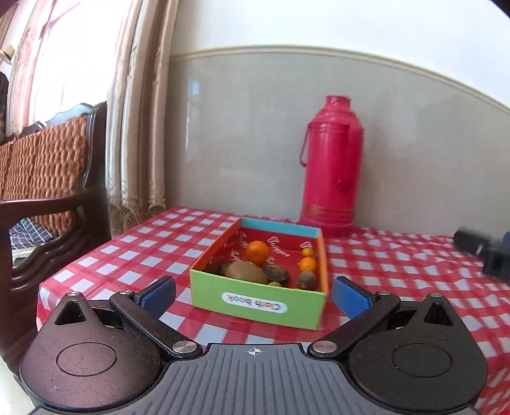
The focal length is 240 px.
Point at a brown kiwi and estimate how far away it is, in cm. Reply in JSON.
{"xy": [247, 271], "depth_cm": 31.6}
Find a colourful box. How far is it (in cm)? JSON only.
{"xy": [255, 300], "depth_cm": 26.5}
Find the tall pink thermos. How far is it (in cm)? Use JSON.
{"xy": [330, 166], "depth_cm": 52.6}
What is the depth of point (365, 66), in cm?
56.1
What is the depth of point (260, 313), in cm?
27.0
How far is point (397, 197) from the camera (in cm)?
64.5
